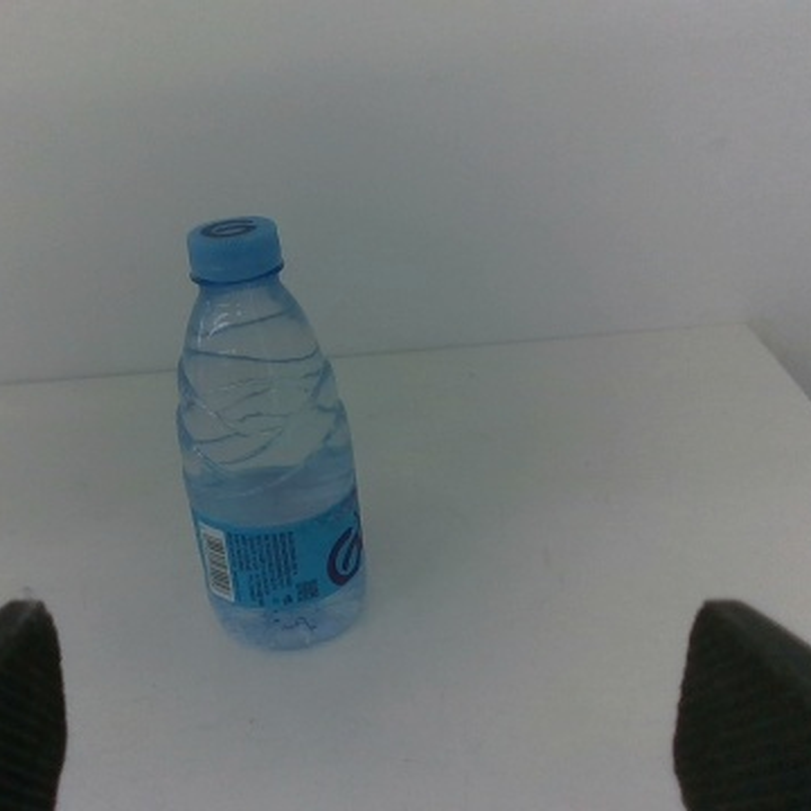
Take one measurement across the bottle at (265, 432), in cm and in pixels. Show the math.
True size ≈ 6.0 cm
Edge pixels: (181, 444), (344, 422)
Size in the image = √((344 − 181)² + (444 − 422)²) = 164 px
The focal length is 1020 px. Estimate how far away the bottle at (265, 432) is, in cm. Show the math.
Distance = focal length × true size / size in the image = 1020 × 6.0 / 164 = 37.3 cm
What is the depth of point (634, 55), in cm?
56.1
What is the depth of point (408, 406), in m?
0.58
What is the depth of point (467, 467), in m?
0.51
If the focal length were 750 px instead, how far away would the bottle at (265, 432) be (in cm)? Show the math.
Distance = focal length × true size / size in the image = 750 × 6.0 / 164 = 27.4 cm
